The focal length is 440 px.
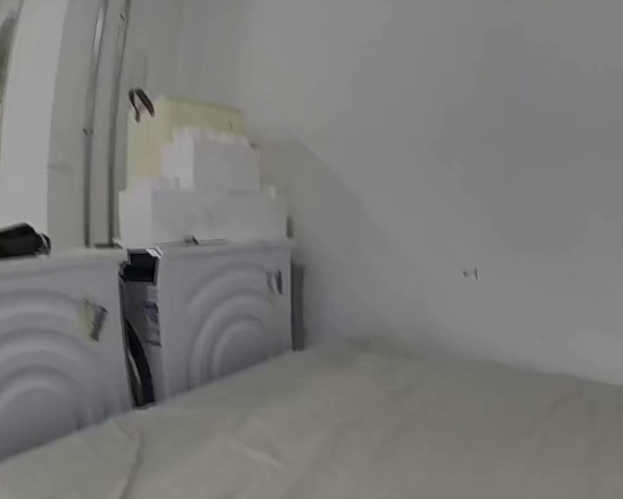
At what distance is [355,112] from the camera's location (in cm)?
149.0

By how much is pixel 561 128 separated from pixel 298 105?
3.088ft

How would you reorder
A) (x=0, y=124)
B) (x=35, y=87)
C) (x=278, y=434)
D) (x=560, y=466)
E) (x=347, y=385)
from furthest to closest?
(x=0, y=124), (x=35, y=87), (x=347, y=385), (x=278, y=434), (x=560, y=466)

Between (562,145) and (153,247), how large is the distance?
1.13 metres

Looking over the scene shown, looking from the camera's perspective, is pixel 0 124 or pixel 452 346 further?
pixel 0 124

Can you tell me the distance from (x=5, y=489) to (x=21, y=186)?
5.508 ft

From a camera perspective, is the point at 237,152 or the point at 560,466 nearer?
the point at 560,466

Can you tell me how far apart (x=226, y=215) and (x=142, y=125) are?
0.47 m

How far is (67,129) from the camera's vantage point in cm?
166.2

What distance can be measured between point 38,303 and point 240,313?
61.7 cm

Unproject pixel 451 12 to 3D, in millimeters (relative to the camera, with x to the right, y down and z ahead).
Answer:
(427, -789, 1273)

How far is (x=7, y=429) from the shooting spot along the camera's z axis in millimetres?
696

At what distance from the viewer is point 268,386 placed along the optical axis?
98.2 cm

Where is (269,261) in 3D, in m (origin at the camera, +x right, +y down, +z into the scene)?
(-0.134, 0.038, 1.407)

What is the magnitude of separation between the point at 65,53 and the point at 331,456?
188.8 centimetres

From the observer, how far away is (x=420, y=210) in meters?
1.36

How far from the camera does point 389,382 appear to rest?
0.99 meters

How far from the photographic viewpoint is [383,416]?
79.9 centimetres

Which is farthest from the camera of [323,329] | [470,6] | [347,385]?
[323,329]

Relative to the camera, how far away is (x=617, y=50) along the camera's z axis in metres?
0.98

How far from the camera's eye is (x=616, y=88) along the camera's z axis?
99.1 cm

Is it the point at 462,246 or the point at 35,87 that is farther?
the point at 35,87

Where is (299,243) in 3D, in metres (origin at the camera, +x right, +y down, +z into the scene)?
(-0.047, -0.024, 1.642)
